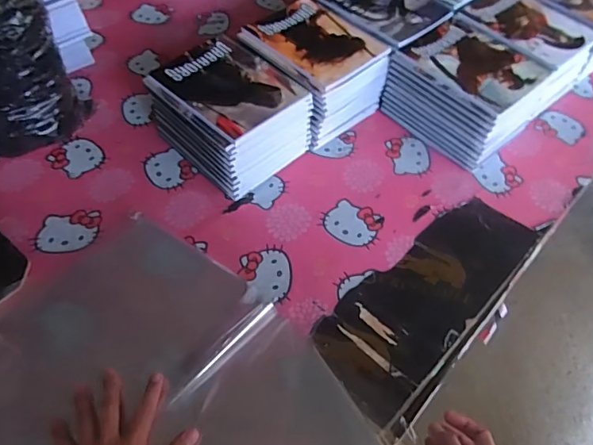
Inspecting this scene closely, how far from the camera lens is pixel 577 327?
5.206 feet

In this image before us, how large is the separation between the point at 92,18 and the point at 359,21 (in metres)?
0.596

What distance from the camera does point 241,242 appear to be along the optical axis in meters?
0.688

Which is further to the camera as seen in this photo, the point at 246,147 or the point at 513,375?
the point at 513,375

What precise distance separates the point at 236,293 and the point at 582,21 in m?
0.772

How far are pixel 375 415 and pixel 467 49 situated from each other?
58.9 cm

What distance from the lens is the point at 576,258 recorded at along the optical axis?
5.684 ft

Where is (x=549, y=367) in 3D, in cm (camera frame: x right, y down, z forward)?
(81.5, 46.8, 148.6)

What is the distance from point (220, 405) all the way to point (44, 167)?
48.8 centimetres

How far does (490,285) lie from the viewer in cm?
63.5

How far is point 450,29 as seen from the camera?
0.799 m

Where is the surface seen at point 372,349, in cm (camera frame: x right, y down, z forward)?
(9.7, 16.1, 59.5)

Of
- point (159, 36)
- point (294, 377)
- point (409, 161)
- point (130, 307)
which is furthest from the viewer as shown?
point (159, 36)

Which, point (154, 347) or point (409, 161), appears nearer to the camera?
point (154, 347)

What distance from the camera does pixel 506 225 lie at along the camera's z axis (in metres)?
0.702

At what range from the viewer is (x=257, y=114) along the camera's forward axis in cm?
67.4

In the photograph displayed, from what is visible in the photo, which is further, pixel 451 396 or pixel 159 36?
pixel 451 396

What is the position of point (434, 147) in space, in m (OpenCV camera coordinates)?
(0.234, -0.126, 0.789)

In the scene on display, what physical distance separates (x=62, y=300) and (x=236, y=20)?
0.693m

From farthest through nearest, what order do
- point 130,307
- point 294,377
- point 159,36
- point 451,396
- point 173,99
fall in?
point 451,396
point 159,36
point 173,99
point 130,307
point 294,377

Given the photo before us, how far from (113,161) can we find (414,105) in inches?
19.99

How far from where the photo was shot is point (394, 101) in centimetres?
81.3

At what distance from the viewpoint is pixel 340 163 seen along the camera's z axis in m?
0.780
